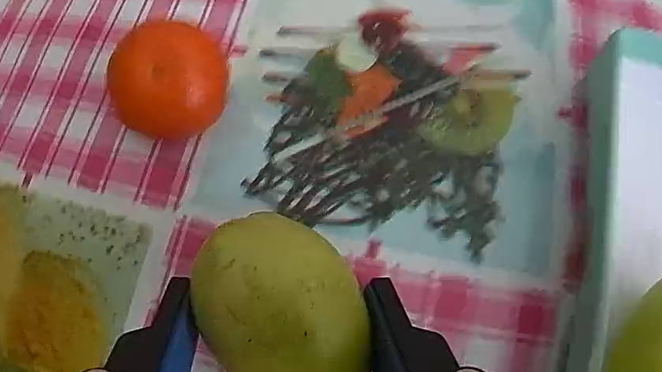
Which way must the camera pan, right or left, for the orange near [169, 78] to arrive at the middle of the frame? left
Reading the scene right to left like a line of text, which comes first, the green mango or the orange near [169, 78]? the green mango
